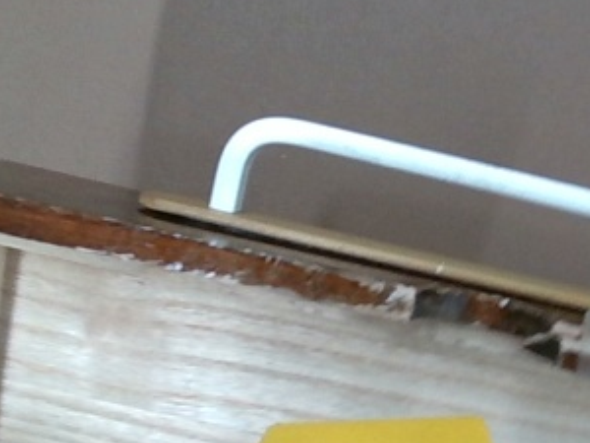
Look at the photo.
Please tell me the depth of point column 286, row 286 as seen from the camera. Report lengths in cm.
Estimated at 19.0 centimetres.
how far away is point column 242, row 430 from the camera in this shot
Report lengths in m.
Maybe 0.267 metres.
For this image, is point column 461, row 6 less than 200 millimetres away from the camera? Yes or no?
No
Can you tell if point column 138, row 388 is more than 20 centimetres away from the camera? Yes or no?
Yes
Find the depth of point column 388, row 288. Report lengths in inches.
7.4 inches.
